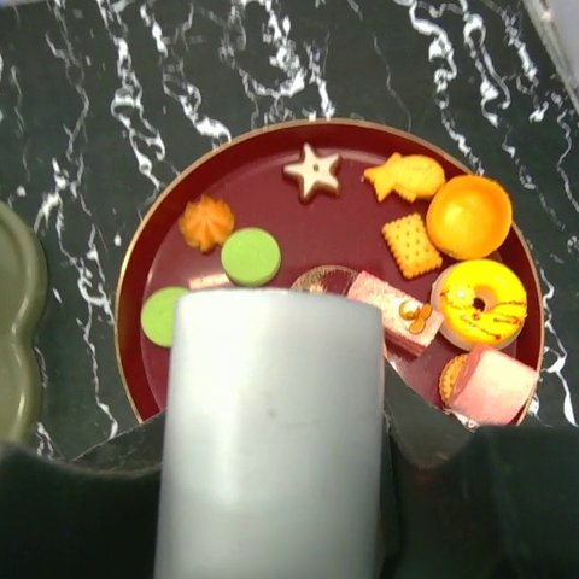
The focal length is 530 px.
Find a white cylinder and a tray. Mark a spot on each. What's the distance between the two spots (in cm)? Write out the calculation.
White cylinder: pixel (274, 398), depth ≈ 8.0 cm
Tray: pixel (323, 229), depth ≈ 41.1 cm
Gap in the image plane ≈ 6.7 cm
Depth gap = 41.1 - 8.0 = 33.1 cm
Total distance = √(gap in the image plane² + depth gap²) = √(6.7² + 33.1²) = 33.8 cm
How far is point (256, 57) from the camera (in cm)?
46.3
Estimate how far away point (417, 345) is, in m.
0.356
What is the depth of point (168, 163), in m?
0.426
